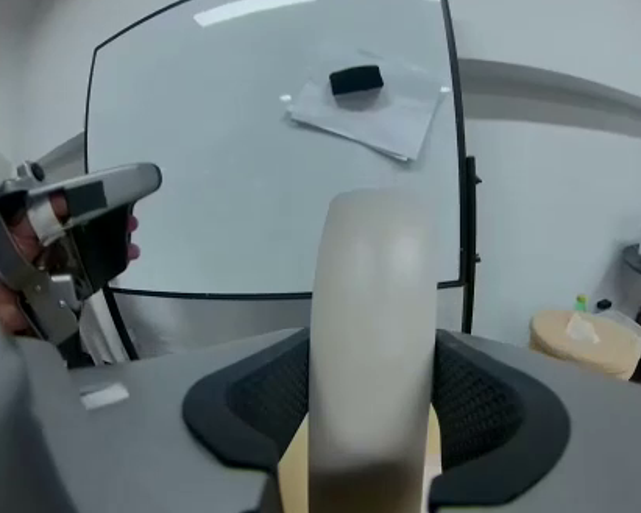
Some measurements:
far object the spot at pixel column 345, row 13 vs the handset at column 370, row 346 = spot at pixel column 345, row 13
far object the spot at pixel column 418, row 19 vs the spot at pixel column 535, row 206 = spot at pixel column 535, row 206
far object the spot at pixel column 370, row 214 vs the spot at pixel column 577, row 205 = spot at pixel column 577, row 205
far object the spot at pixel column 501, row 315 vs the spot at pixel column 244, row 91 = spot at pixel column 501, row 315
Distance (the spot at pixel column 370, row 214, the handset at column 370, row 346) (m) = 0.050
